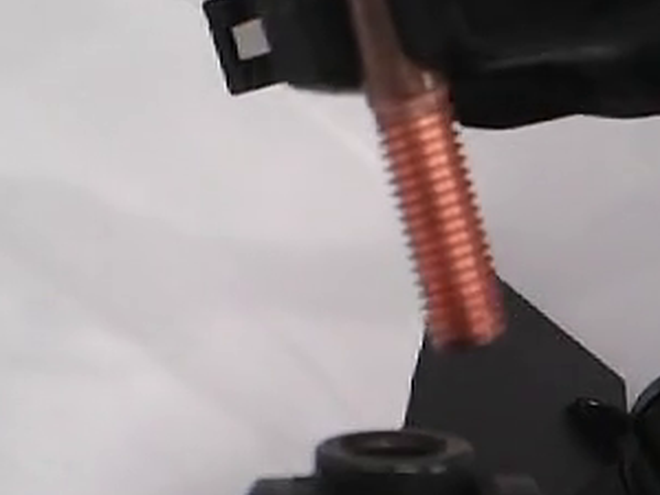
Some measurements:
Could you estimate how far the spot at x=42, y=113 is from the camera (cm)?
58.6 centimetres.
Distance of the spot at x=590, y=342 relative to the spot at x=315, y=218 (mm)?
280 millimetres.
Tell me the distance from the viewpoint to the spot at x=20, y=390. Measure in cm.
44.0 centimetres.
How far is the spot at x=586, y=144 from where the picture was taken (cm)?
78.1 centimetres.
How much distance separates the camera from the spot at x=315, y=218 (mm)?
691 millimetres.
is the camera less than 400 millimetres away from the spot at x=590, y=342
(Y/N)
N.
